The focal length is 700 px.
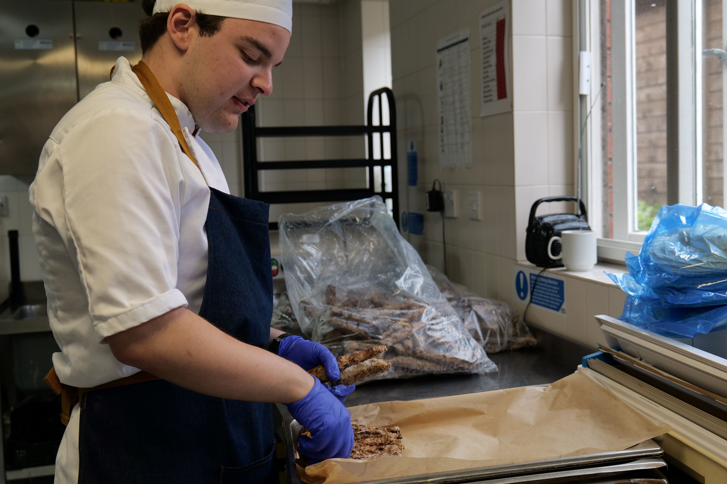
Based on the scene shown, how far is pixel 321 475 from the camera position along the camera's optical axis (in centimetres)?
104

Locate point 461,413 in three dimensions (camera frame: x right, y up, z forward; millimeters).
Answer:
(192, -334, 1371)

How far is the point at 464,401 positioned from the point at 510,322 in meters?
0.70

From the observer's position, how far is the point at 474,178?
8.00ft

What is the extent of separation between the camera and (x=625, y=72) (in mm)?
2012

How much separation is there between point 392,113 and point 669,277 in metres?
1.99

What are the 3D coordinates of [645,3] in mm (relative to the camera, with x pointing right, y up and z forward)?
(797, 675, 1928)

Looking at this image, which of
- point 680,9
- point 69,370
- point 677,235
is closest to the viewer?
point 69,370

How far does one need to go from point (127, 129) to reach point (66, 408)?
489mm

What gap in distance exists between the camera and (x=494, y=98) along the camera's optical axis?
223 centimetres

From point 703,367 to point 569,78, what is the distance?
131cm

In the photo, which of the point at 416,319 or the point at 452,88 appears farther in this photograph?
the point at 452,88

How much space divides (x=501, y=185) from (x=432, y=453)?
1.20m

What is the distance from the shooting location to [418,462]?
3.42ft

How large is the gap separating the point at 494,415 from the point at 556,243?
0.75m

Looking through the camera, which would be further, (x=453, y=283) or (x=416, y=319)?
(x=453, y=283)

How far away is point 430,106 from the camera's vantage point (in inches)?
110

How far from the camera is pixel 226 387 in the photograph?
0.91 m

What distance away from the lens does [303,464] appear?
1.13m

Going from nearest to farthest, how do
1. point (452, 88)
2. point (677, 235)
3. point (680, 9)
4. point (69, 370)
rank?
point (69, 370) → point (677, 235) → point (680, 9) → point (452, 88)

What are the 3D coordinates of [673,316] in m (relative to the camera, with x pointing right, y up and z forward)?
(0.59, -0.14, 1.31)

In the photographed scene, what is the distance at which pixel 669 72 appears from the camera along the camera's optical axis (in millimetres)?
1723

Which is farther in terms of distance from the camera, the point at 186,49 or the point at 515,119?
the point at 515,119
